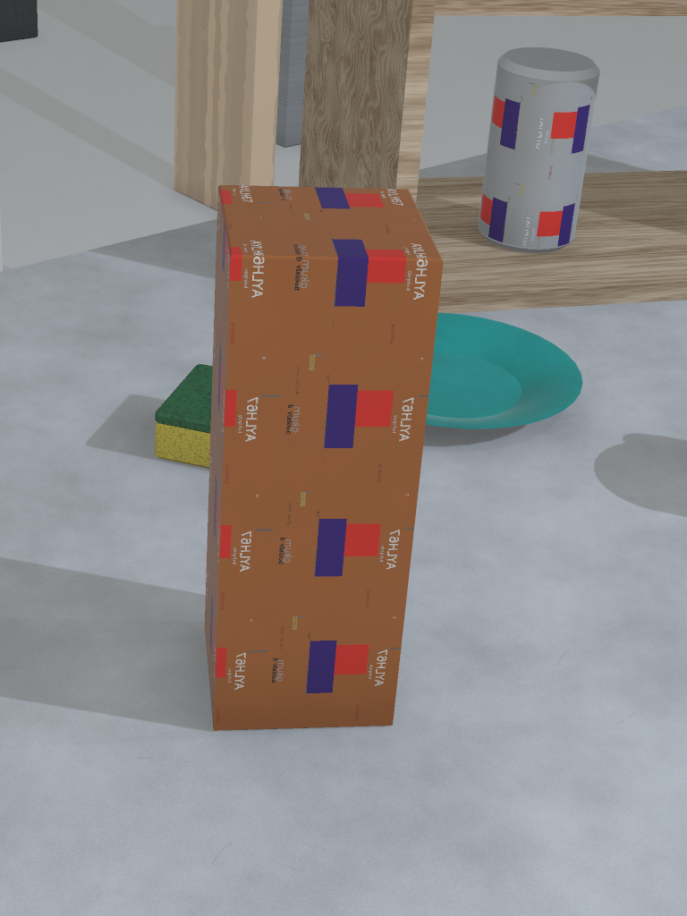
Between the can near (538, 148) and the box near (315, 450), how far is it? (in centimetres) Answer in JSON.
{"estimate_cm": 50.6}
How far away from the viewer does the box near (315, 450) sit? (in centimetres) Answer in JSON.
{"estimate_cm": 53.0}
Which has more distance from the camera: the surface at (677, 637) or the can near (538, 148)? Answer in JSON.
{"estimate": "can near (538, 148)"}
How far away from the viewer does the surface at (669, 256) sit? (in centimetres) Answer in JSON.
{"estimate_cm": 102.7}
Give me the depth of the surface at (598, 635). (in centimetres) Answer in JSON.
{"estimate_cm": 66.0}
What is the depth value of the surface at (670, 377)? (in centimetres) Answer in JSON.
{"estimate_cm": 89.3}
the camera and the surface at (630, 217) less than 240 centimeters apart? Answer in JSON.
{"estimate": true}
